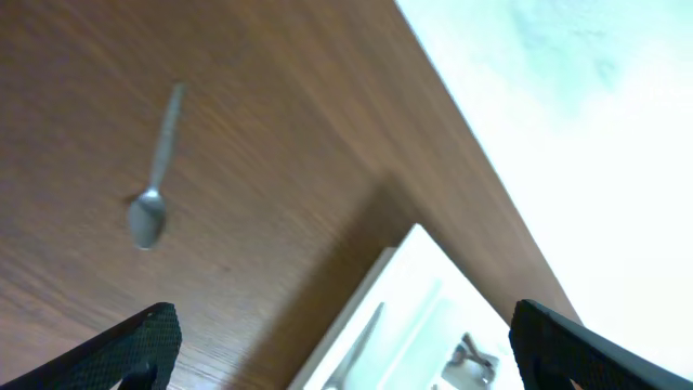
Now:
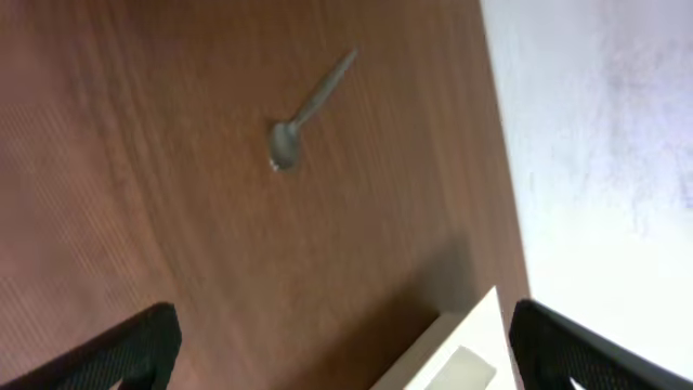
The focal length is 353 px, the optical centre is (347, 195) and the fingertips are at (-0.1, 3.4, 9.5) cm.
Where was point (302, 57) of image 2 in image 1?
[124, 125]
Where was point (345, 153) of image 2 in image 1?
[218, 179]
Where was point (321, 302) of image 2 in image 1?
[253, 298]
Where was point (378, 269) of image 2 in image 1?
[300, 249]
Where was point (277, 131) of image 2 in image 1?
[132, 211]
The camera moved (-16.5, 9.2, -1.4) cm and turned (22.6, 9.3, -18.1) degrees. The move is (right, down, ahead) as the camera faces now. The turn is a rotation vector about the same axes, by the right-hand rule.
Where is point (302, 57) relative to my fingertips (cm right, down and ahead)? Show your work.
In image 1: (124, 125)
Lens distortion: small
Corrected for the turn = (124, 125) rotated by (-22.6, -9.3, 18.1) degrees = (61, 183)
Shift in x = 61 - 302 = -241 px
Pixels from centre = 61 - 347 = -286 px
Depth = (focal length · move right - pixels from centre · move ahead) / shift = (353 · (-16.5) - (-286) · (-1.4)) / (-241) = (-5824.5 - 400.4) / (-241) = -6224.9 / (-241) = 25.8 cm
Right of the camera = (x - centre x) · depth / focal length = (302 - 347) · 25.8 / 353 = -3.3 cm
Down from the camera = (y - centre y) · depth / focal length = (57 - 195) · 25.8 / 353 = -10.1 cm
From the fingertips = (right, down, depth) - fingertips = (-3.3, -10.1, 25.8) - (-0.1, 3.4, 9.5) = (-3.2, -13.5, 16.3) cm
Is that point where the fingertips would close? no
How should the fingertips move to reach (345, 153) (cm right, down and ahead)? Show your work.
In image 1: (218, 179)
Lens distortion: small
Corrected for the turn = (218, 179) rotated by (-22.6, -9.3, 18.1) degrees = (132, 270)
Shift in x = 132 - 345 = -213 px
Pixels from centre = 132 - 347 = -215 px
Depth = (focal length · move right - pixels from centre · move ahead) / shift = (353 · (-16.5) - (-215) · (-1.4)) / (-213) = (-5824.5 - 301) / (-213) = -6125.5 / (-213) = 28.8 cm
Right of the camera = (x - centre x) · depth / focal length = (345 - 347) · 28.8 / 353 = -0.2 cm
Down from the camera = (y - centre y) · depth / focal length = (153 - 195) · 28.8 / 353 = -3.4 cm
From the fingertips = (right, down, depth) - fingertips = (-0.2, -3.4, 28.8) - (-0.1, 3.4, 9.5) = (-0.1, -6.8, 19.3) cm
Is that point where the fingertips would close? no
